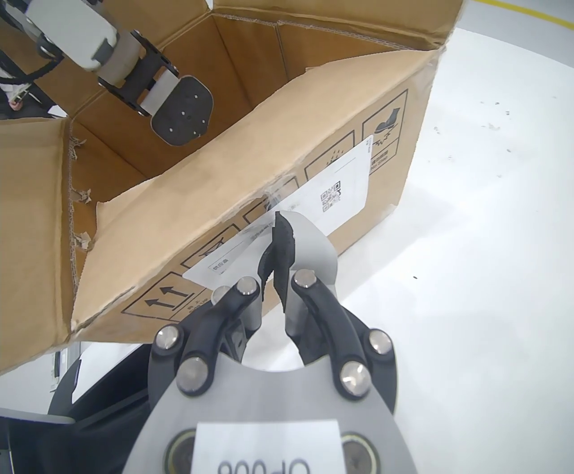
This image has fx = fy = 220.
Please tell me the depth of the white label near (332, 192) as seen from the camera.
A. 13.5 centimetres B. 6.5 centimetres
Answer: A
How far into the scene is the spot at pixel (344, 340), counting from the camera?
A. 3.5 centimetres B. 6.5 centimetres
Answer: B
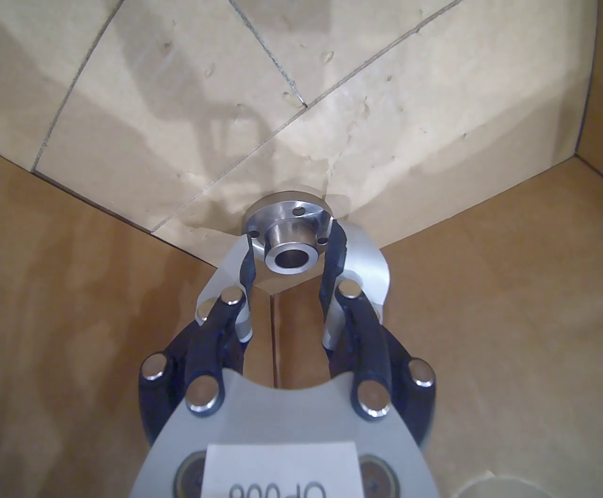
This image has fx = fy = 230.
Please tell me the depth of the spot at pixel (390, 211) as seen from the camera.
A. 3.5 centimetres B. 6.9 centimetres C. 1.8 centimetres D. 13.4 centimetres
Answer: D
How far into the scene is the metal flange hub near (288, 213), counting from the camera?
A. 5.5 centimetres B. 50.4 centimetres C. 24.2 centimetres D. 11.6 centimetres
Answer: D
